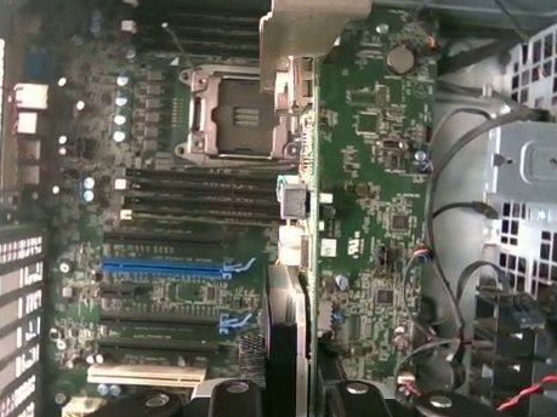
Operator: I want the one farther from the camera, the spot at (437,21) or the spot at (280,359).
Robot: The spot at (437,21)
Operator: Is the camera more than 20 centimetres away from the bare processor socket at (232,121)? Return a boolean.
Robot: True
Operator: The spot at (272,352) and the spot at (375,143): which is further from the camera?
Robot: The spot at (375,143)
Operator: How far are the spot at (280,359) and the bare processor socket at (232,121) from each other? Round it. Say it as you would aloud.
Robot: Twenty-five centimetres
